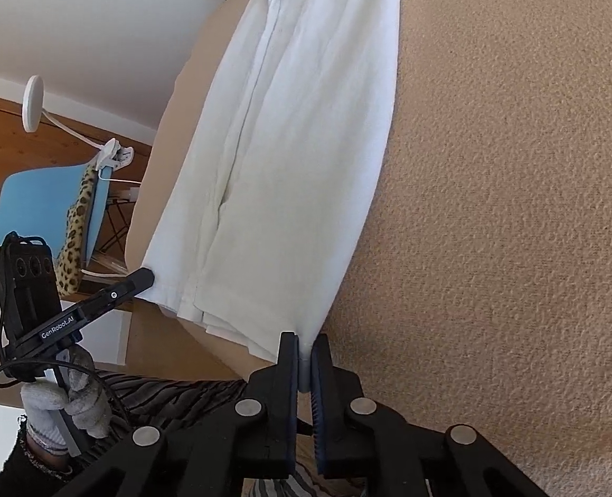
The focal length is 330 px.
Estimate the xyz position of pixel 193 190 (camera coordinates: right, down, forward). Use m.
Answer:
(-0.096, -0.050, 0.266)

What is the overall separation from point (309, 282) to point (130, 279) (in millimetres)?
189

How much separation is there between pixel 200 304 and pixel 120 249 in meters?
0.991

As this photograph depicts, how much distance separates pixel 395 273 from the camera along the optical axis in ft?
0.378

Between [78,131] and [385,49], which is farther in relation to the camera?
[78,131]

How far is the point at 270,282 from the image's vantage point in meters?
0.164

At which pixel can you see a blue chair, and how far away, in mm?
[47,207], 847 mm

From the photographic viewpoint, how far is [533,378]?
71 mm

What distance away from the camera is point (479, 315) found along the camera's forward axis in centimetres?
8.9

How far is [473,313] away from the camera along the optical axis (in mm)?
90

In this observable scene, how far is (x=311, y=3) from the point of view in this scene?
20.6cm

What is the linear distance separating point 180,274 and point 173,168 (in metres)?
0.171

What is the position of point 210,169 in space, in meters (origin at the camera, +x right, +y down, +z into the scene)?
(-0.077, -0.065, 0.253)

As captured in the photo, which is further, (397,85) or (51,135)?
(51,135)

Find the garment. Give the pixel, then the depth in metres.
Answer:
(295, 138), 0.174 metres

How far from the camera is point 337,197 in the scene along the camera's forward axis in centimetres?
14.3

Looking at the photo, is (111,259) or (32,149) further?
(32,149)

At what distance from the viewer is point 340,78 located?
15.7 centimetres

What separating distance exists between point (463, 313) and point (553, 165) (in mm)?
56
